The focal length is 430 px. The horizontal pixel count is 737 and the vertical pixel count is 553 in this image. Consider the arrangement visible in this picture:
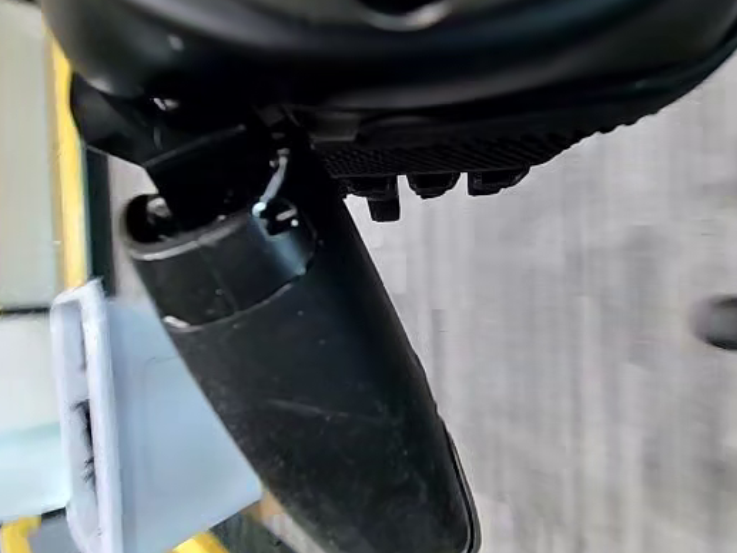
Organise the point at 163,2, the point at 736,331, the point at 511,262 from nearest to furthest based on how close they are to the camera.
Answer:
the point at 163,2 → the point at 736,331 → the point at 511,262

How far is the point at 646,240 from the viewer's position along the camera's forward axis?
1.822 ft

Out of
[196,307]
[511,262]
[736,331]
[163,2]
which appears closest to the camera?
[163,2]

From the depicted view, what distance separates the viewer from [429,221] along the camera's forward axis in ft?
2.849

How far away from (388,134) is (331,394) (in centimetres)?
4.6

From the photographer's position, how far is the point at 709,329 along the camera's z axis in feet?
1.673

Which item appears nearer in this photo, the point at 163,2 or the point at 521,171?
the point at 163,2

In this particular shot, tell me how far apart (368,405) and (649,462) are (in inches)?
26.22

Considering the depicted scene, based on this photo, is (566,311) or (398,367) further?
(566,311)

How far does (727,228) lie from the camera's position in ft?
1.607

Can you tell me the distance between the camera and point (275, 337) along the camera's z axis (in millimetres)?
71

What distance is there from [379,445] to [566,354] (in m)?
0.658

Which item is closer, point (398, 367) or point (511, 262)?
point (398, 367)

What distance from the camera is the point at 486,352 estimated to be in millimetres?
780

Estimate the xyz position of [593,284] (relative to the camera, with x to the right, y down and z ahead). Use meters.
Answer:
(0.326, 0.011, 0.616)

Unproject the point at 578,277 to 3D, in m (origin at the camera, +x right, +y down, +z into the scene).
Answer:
(0.312, 0.001, 0.635)

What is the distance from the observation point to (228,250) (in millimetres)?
65

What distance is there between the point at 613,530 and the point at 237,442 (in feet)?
2.437

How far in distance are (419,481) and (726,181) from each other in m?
0.589

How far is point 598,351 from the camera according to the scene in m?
0.620

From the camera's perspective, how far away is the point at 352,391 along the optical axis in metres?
0.077

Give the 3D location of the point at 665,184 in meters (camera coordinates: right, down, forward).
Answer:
(0.373, -0.116, 0.534)

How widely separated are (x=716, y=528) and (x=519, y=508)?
0.976 ft
